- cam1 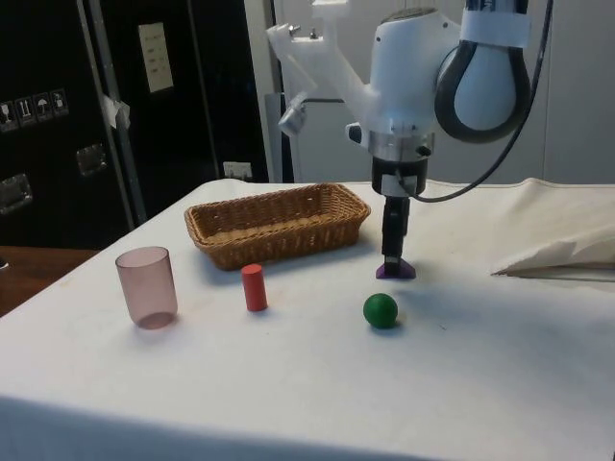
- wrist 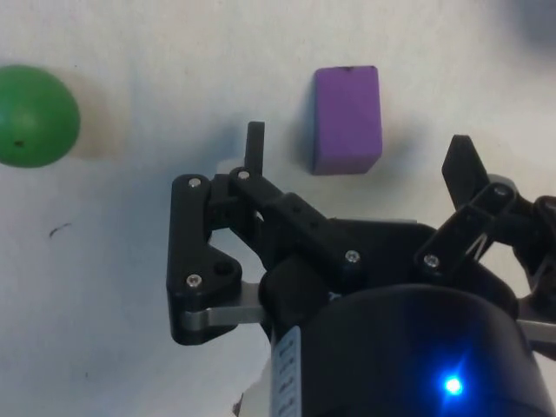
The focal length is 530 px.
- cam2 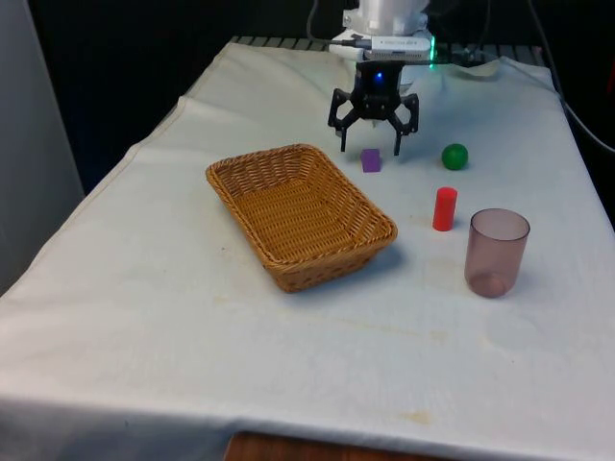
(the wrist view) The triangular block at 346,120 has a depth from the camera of 23.6 centimeters.
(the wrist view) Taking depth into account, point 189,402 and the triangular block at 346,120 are 25.2 centimeters apart.
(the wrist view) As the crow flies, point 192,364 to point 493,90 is 25.2 centimeters.
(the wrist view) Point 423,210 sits 29.6 centimeters from the camera.
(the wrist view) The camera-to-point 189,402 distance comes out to 38.7 centimeters.
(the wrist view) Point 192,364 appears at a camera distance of 36.2 centimeters.
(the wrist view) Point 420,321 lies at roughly 11.1 centimeters from the camera.
